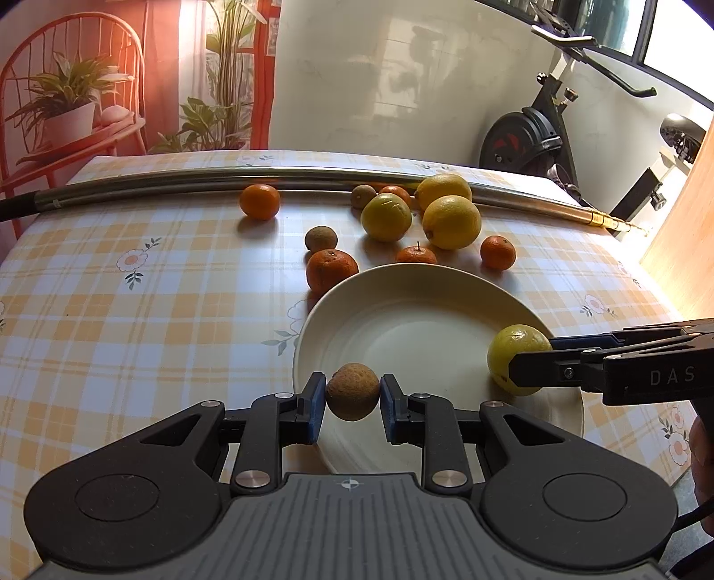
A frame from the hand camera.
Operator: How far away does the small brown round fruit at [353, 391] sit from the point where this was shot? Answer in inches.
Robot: The small brown round fruit at [353, 391] has a depth from the camera of 5.4in.
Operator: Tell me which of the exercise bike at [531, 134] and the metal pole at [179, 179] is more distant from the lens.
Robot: Of the exercise bike at [531, 134] and the metal pole at [179, 179], the one sitting further away is the exercise bike.
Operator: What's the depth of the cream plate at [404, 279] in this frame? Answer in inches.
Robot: From where the picture was taken, the cream plate at [404, 279] is about 10.0in away.
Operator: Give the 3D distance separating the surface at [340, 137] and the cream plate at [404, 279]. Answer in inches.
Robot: The distance of the surface at [340, 137] from the cream plate at [404, 279] is about 52.0in.
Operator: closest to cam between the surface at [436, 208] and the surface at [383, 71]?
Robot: In this photo, of the surface at [436, 208] and the surface at [383, 71], the one closer to the camera is the surface at [436, 208].
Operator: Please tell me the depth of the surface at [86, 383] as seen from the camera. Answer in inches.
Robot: The surface at [86, 383] sits 6.6in from the camera.
